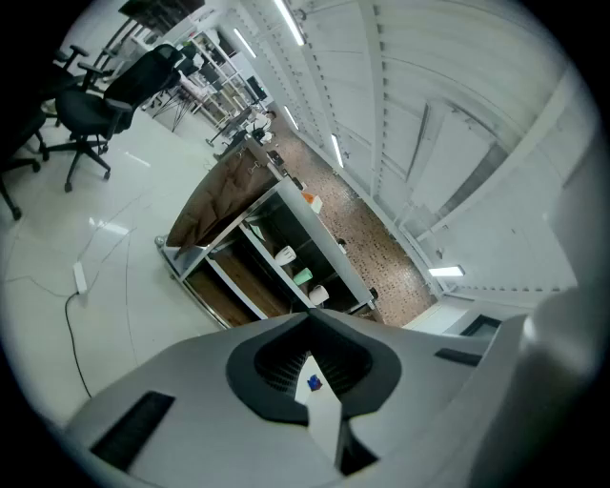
point (193, 268) range from camera: 2 feet
line length point (213, 226) to point (297, 121): 19 feet
point (380, 307) compared to point (290, 151), nearer: point (380, 307)
direct distance point (365, 189)–point (290, 151): 12 feet
